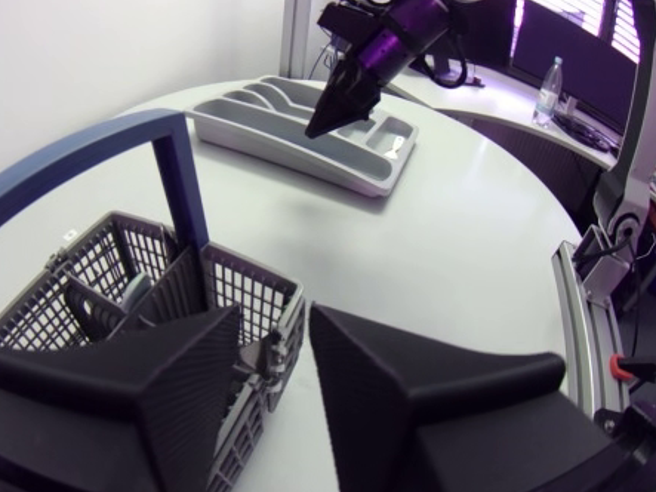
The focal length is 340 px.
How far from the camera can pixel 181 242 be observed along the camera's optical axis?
0.186 m

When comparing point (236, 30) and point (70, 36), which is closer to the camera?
point (70, 36)

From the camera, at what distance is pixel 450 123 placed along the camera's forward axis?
2.623 ft

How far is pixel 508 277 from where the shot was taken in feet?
1.306

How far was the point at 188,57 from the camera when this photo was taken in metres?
0.745

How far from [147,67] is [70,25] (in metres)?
0.252

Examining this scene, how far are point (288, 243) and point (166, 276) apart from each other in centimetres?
21.4

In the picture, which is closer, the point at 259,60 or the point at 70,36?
the point at 70,36

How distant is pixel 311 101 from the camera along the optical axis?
681 mm

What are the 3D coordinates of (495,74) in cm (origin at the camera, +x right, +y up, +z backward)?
(102.5, 96.5, -161.4)

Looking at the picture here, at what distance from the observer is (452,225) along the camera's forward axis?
1.501ft

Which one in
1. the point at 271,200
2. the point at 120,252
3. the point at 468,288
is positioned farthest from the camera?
the point at 271,200

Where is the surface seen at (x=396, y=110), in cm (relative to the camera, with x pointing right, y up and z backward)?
(18.1, 33.7, -79.1)

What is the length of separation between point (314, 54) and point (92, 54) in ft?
3.441

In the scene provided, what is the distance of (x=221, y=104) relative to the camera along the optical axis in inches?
21.54

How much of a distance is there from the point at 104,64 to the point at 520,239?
0.846m

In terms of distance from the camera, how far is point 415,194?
19.79 inches

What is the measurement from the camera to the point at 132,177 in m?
0.426

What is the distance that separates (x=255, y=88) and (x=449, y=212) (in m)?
0.461

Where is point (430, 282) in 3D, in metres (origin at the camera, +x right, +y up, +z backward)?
(0.117, -0.042, -0.370)

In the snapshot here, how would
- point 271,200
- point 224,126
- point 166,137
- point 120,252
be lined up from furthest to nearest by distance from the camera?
point 224,126
point 271,200
point 120,252
point 166,137

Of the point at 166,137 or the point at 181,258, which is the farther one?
the point at 181,258

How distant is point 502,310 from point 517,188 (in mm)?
350
